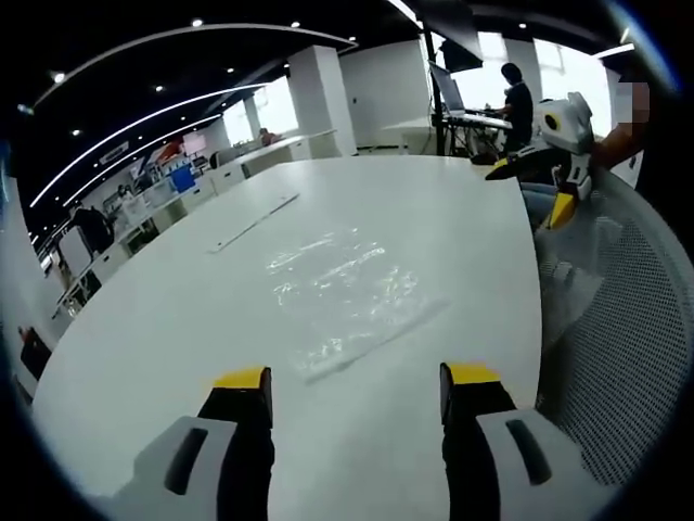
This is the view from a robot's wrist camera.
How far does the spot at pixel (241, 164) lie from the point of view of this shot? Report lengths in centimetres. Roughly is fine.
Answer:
227cm
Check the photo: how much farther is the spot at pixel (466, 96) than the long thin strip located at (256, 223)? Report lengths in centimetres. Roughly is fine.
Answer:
211cm
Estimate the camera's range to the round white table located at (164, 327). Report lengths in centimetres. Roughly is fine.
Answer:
28cm
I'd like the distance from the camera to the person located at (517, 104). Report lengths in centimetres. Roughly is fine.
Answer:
136cm
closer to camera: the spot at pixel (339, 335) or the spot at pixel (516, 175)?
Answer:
The spot at pixel (339, 335)
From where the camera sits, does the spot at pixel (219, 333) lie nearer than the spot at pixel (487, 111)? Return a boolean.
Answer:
True
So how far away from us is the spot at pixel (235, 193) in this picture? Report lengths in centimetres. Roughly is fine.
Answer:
85cm
